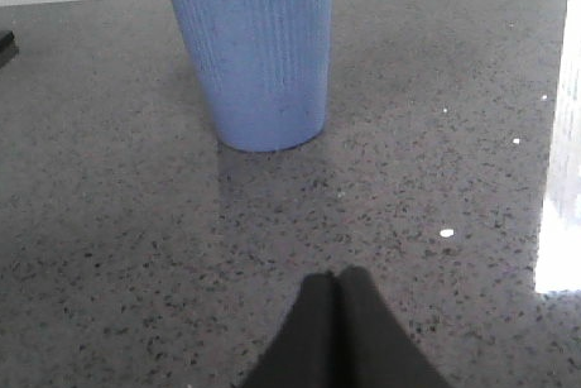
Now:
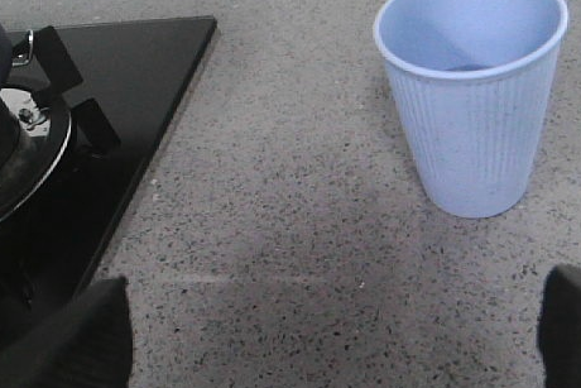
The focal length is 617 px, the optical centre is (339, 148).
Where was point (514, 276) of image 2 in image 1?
[304, 189]
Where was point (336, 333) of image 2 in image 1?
[88, 254]
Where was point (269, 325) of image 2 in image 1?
[1, 256]
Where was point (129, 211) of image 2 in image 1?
out of view
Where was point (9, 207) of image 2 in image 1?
out of view
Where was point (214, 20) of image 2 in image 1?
[10, 34]
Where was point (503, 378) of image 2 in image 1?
[281, 267]
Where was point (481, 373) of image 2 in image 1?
[257, 266]
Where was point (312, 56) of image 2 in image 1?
[116, 57]
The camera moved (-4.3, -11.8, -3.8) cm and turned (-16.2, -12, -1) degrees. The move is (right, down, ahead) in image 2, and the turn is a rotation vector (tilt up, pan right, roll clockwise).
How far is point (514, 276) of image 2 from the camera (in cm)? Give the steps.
Match in image 1: (304, 189)
Lens distortion: small
With the camera's turn undone = (304, 189) rotated by (16.2, 12, 1) degrees = (436, 12)
Parallax in y = 12 − 276 = -264 px
Pixels from centre = 12 − 148 = -136 px
Depth = (focal length × move down − pixels from centre × move ahead) ÷ parallax = (617 × (-11.8) − (-136) × (-3.8)) ÷ (-264) = (-7280.6 − 516.8) ÷ (-264) = -7797.4 ÷ (-264) = 29.5 cm
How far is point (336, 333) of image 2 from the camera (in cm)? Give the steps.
Match in image 1: (88, 254)
Lens distortion: small
With the camera's turn undone = (88, 254) rotated by (16.2, 12, 1) degrees = (230, 74)
Parallax in y = 74 − 333 = -259 px
Pixels from centre = 74 − 148 = -74 px
Depth = (focal length × move down − pixels from centre × move ahead) ÷ parallax = (617 × (-11.8) − (-74) × (-3.8)) ÷ (-259) = (-7280.6 − 281.2) ÷ (-259) = -7561.8 ÷ (-259) = 29.2 cm
